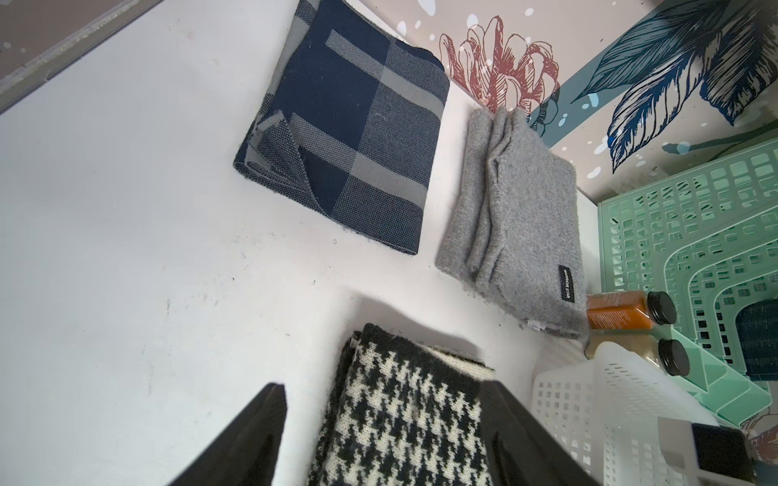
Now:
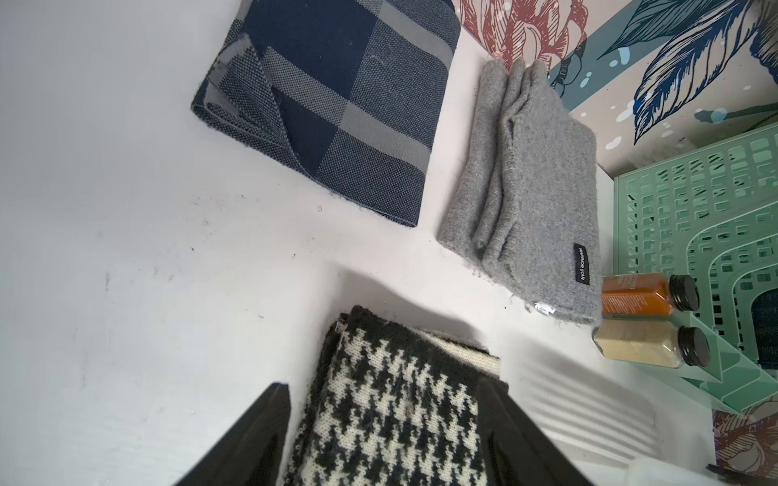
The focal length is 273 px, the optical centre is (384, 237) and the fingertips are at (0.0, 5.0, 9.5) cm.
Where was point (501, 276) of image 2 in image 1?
[493, 296]
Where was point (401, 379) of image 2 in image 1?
[407, 386]
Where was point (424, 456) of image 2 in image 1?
[429, 455]
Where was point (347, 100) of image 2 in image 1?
[356, 151]
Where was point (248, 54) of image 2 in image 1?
[281, 124]
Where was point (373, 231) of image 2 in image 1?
[380, 259]
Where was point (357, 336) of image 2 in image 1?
[370, 349]
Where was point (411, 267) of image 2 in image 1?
[414, 290]
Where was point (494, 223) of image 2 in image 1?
[484, 249]
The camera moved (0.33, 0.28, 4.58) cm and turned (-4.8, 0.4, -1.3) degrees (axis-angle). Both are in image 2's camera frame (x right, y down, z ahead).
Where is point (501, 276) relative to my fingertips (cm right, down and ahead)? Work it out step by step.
In image 1: (493, 296)
Lens distortion: small
With the camera's turn undone = (493, 296) rotated by (4.8, -0.4, 1.3) degrees = (488, 275)
Shift in x = 488 - 501 = -13 px
Pixels from centre = 488 - 384 = 104 px
Depth = (focal length * move right - pixels from centre * move ahead) / shift = (273 * 0.33 - 104 * 4.58) / (-13) = (90.09 - 476.32) / (-13) = -386.23 / (-13) = 29.7 cm
Right of the camera ≈ 12.7 cm
Down from the camera ≈ 4.0 cm
Offset = (right, down, depth) - fingertips = (12.7, 4.0, 29.7) - (0.0, 5.0, 9.5) = (12.7, -1.0, 20.2) cm
Between the fingers? no
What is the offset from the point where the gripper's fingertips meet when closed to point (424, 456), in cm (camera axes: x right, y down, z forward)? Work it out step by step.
In image 1: (429, 455)
Lens distortion: small
With the camera's turn undone = (429, 455) rotated by (4.8, -0.4, 1.3) degrees = (420, 420)
Shift in y = 420 - 456 = -36 px
Pixels from centre = 420 - 237 = 183 px
Depth = (focal length * move down - pixels from centre * move ahead) / shift = (273 * 0.28 - 183 * 4.58) / (-36) = (76.44 - 838.14) / (-36) = -761.7 / (-36) = 21.2 cm
Right of the camera ≈ 3.1 cm
Down from the camera ≈ 15.9 cm
Offset = (right, down, depth) - fingertips = (3.1, 15.9, 21.2) - (0.0, 5.0, 9.5) = (3.1, 10.9, 11.7) cm
Between the fingers? no
